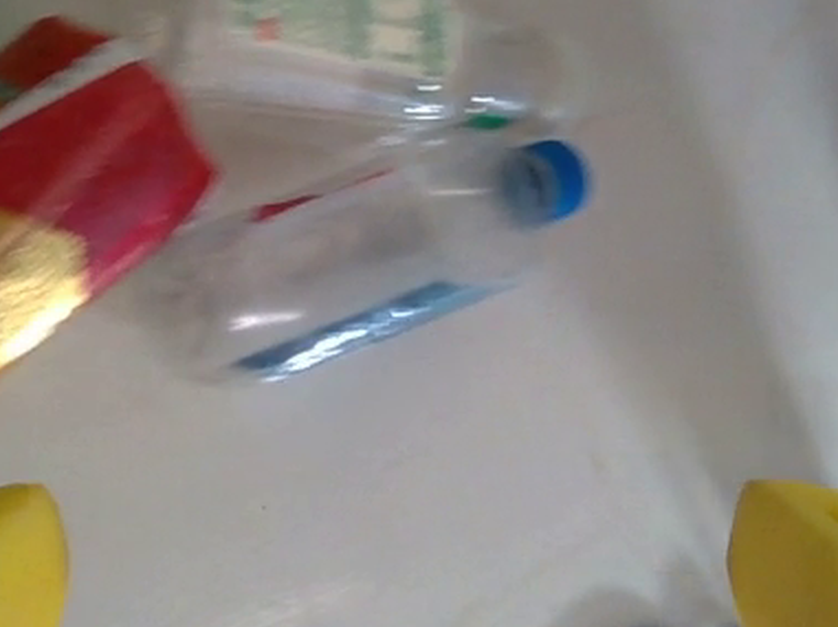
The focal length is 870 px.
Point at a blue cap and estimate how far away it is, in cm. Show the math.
Pixel: (544, 172)
Edge pixels: (531, 143), (556, 219)
Size in the image = sqrt((556 - 531)**2 + (219 - 143)**2) = 80 px
Actual size ~ 2.9 cm
Distance from the camera = focal length * actual size / size in the image = 870 * 2.9 / 80 = 31.5 cm
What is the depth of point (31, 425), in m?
0.242
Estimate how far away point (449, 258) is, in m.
0.272
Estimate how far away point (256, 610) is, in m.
0.271
